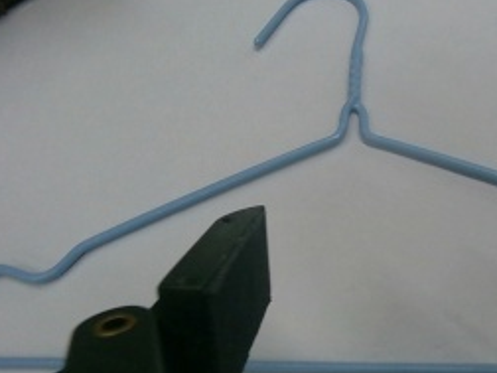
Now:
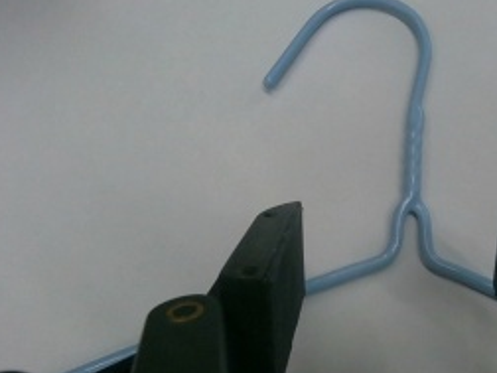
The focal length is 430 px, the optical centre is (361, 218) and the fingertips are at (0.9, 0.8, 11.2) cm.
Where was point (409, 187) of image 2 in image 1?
[351, 94]
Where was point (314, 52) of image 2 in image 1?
[290, 23]
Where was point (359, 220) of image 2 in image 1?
[318, 118]
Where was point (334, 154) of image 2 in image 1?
[301, 81]
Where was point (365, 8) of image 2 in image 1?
out of view
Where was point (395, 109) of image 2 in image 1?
[343, 52]
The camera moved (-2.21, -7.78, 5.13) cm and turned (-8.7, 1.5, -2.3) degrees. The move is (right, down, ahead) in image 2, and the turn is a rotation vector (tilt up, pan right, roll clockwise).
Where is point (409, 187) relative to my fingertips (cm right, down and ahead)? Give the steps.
Match in image 1: (351, 94)
Lens distortion: small
With the camera's turn undone = (351, 94) rotated by (8.7, -1.5, 2.3) degrees = (345, 19)
Disparity in y = 19 - 187 = -168 px
Pixels from centre = 19 - 218 = -199 px
Depth = (focal length * move down - pixels from centre * move ahead) / disparity = (430 * (-7.78) - (-199) * 5.13) / (-168) = (-3345.4 - (-1020.87)) / (-168) = -2324.53 / (-168) = 13.8 cm
Right of the camera = (x - centre x) * depth / focal length = (409 - 361) * 13.8 / 430 = 1.5 cm
Down from the camera = (y - centre y) * depth / focal length = (187 - 218) * 13.8 / 430 = -1.0 cm
From the fingertips = (right, down, depth) - fingertips = (1.5, -1.0, 13.8) - (0.9, 0.8, 11.2) = (0.6, -1.8, 2.6) cm
Between the fingers? no
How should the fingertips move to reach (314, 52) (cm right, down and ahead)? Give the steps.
Match in image 1: (290, 23)
Lens distortion: small
With the camera's turn undone = (290, 23) rotated by (8.7, -1.5, 2.3) degrees = (282, -67)
Disparity in y = -67 - 52 = -119 px
Pixels from centre = -67 - 218 = -285 px
Depth = (focal length * move down - pixels from centre * move ahead) / disparity = (430 * (-7.78) - (-285) * 5.13) / (-119) = (-3345.4 - (-1462.05)) / (-119) = -1883.35 / (-119) = 15.8 cm
Right of the camera = (x - centre x) * depth / focal length = (314 - 361) * 15.8 / 430 = -1.7 cm
Down from the camera = (y - centre y) * depth / focal length = (52 - 218) * 15.8 / 430 = -6.1 cm
From the fingertips = (right, down, depth) - fingertips = (-1.7, -6.1, 15.8) - (0.9, 0.8, 11.2) = (-2.6, -6.9, 4.6) cm
Between the fingers? no
